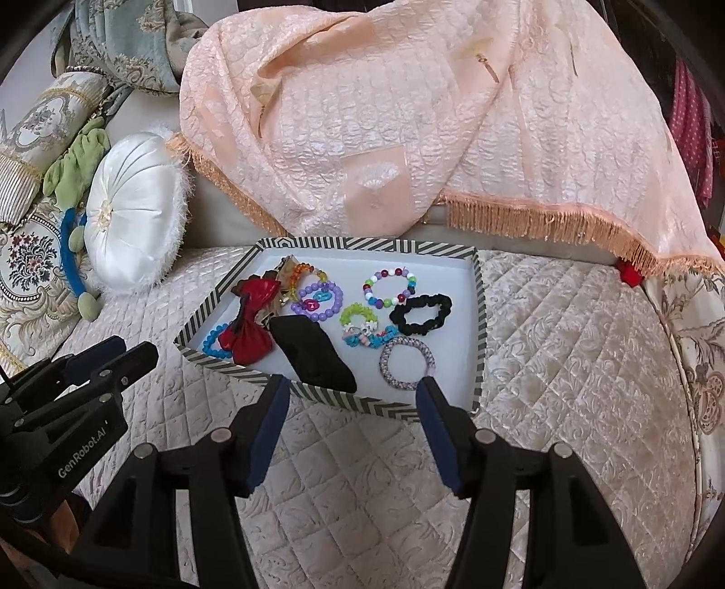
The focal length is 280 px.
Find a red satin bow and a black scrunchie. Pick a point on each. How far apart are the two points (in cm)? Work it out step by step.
Red satin bow: pixel (245, 338), depth ≈ 29.1 cm
Black scrunchie: pixel (421, 301), depth ≈ 30.7 cm
Difference in the image plane ≈ 20.1 cm
Depth difference = 30.7 − 29.1 = 1.6 cm
Distance = √(difference in the image plane² + depth difference²) = √(20.1² + 1.6²) = 20.2 cm
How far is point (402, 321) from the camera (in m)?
0.286
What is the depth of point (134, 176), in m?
0.367
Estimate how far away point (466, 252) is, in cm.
33.4
